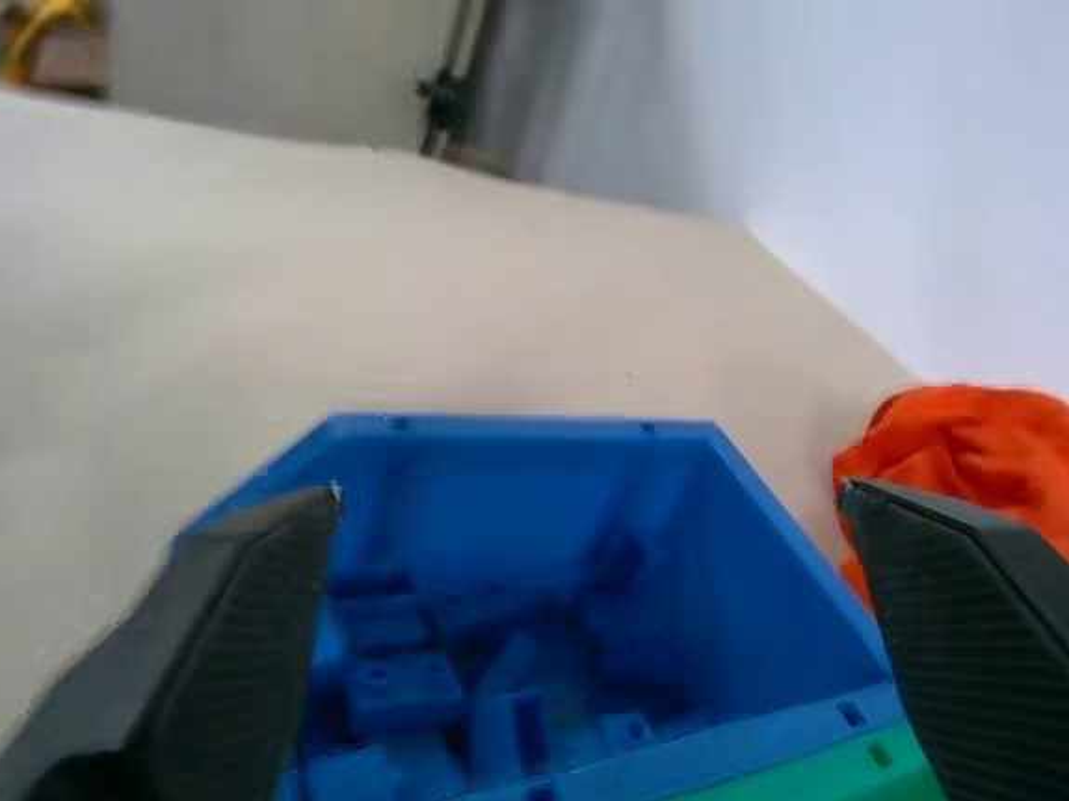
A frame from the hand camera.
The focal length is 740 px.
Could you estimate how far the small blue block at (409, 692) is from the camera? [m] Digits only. 0.197
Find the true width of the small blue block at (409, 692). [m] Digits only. 0.019
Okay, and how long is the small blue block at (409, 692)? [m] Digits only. 0.031
